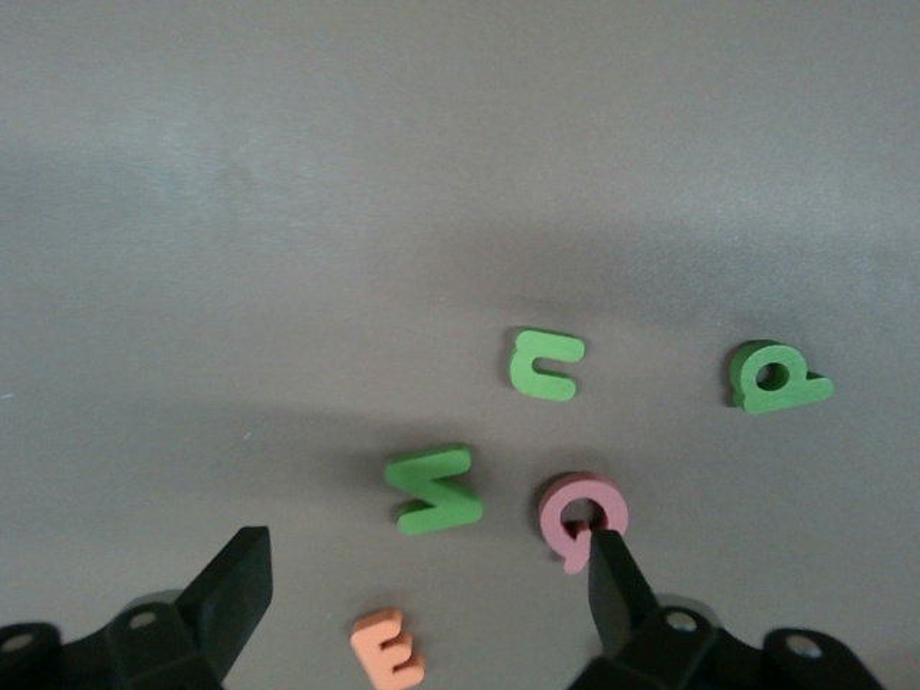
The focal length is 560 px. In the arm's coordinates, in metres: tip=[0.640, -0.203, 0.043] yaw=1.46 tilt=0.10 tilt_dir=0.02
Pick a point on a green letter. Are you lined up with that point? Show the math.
Green letter: pixel (436, 492)
Where the gripper would land: (435, 498)
Gap right in the picture ≈ 0.000 m
Gap up in the picture ≈ 0.002 m
Picture right, in the arm's axes = (cos(yaw), sin(yaw)) = (cos(1.46), sin(1.46)) = (0.111, 0.994)
Picture up, in the arm's axes = (-sin(yaw), cos(yaw)) = (-0.994, 0.111)
Move = gap right * picture right + gap up * picture up = 0.000 * (0.111, 0.994) + 0.002 * (-0.994, 0.111) = (-0.002, 0.000) m
Goal = tip + move = (0.640, -0.203) + (-0.002, 0.000) = (0.638, -0.203) m
Length of the move = sqrt((-0.002)^2 + 0.000^2) = 0.002 m
Lined up (within 0.02 m)? 0.002 < 0.02, so yes
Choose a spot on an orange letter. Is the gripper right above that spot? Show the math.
Orange letter: pixel (388, 647)
Where the gripper would land: (435, 498)
Gap right in the picture ≈ -0.021 m
Gap up in the picture ≈ -0.065 m
Picture right, in the arm's axes = (cos(yaw), sin(yaw)) = (cos(1.46), sin(1.46)) = (0.111, 0.994)
Picture up, in the arm's axes = (-sin(yaw), cos(yaw)) = (-0.994, 0.111)
Move = gap right * picture right + gap up * picture up = -0.021 * (0.111, 0.994) + (-0.065) * (-0.994, 0.111) = (0.062, -0.028) m
Goal = tip + move = (0.640, -0.203) + (0.062, -0.028) = (0.702, -0.231) m
Length of the move = sqrt(0.062^2 + (-0.028)^2) = 0.068 m
Lined up (within 0.02 m)? 0.068 >= 0.02, so no
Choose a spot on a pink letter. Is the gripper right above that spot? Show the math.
Pink letter: pixel (582, 515)
Where the gripper would land: (435, 498)
Gap right in the picture ≈ 0.056 m
Gap up in the picture ≈ -0.012 m
Picture right, in the arm's axes = (cos(yaw), sin(yaw)) = (cos(1.46), sin(1.46)) = (0.111, 0.994)
Picture up, in the arm's axes = (-sin(yaw), cos(yaw)) = (-0.994, 0.111)
Move = gap right * picture right + gap up * picture up = 0.056 * (0.111, 0.994) + (-0.012) * (-0.994, 0.111) = (0.018, 0.054) m
Goal = tip + move = (0.640, -0.203) + (0.018, 0.054) = (0.658, -0.149) m
Length of the move = sqrt(0.018^2 + 0.054^2) = 0.057 m
Lined up (within 0.02 m)? 0.057 >= 0.02, so no
